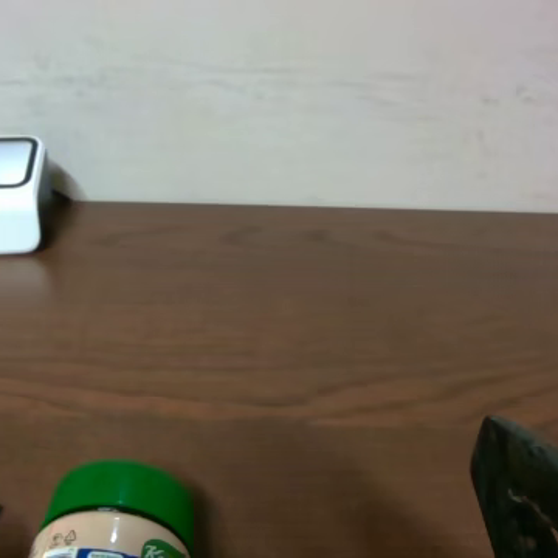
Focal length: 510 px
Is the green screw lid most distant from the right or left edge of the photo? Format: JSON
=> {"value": "right"}
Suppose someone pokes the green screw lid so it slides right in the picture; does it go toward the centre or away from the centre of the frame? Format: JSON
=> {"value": "toward the centre"}
